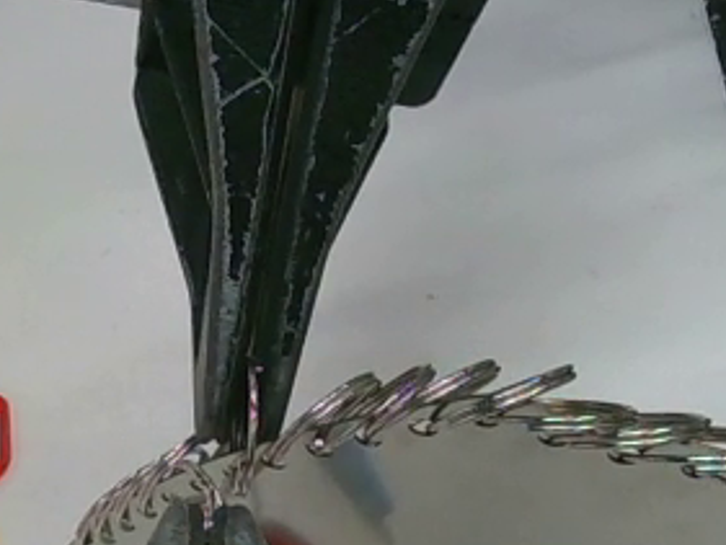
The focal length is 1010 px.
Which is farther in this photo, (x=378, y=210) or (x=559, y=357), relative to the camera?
(x=378, y=210)

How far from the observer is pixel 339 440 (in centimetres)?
15.7

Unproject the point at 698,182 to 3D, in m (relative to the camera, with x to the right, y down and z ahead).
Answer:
(0.112, -0.029, 0.364)

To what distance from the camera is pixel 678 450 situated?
0.152m

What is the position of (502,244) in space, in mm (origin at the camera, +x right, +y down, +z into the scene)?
(48, -9, 371)

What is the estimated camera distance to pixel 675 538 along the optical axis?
0.529 ft

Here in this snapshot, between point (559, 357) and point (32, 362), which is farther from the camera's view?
point (32, 362)

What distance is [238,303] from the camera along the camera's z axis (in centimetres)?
15.8

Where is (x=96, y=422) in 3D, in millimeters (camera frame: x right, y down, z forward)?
(-101, 56, 370)

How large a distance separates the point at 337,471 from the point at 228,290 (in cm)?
3.4

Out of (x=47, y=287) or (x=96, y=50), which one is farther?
(x=96, y=50)

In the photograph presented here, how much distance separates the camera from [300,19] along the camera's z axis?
148 millimetres

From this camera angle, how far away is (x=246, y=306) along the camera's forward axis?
0.520ft

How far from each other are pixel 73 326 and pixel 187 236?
0.247 meters

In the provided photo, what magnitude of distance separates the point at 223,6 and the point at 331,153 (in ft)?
0.085

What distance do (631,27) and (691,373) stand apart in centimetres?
18.2

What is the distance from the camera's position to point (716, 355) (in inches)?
12.25

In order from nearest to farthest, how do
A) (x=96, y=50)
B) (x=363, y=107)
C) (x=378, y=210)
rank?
(x=363, y=107) < (x=378, y=210) < (x=96, y=50)

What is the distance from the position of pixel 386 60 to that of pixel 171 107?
57 millimetres

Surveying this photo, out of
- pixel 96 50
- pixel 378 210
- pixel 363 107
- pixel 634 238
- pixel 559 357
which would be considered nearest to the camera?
pixel 363 107

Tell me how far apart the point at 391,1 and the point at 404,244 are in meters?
0.241

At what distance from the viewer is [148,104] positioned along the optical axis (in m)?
0.196

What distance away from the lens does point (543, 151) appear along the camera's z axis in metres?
0.400
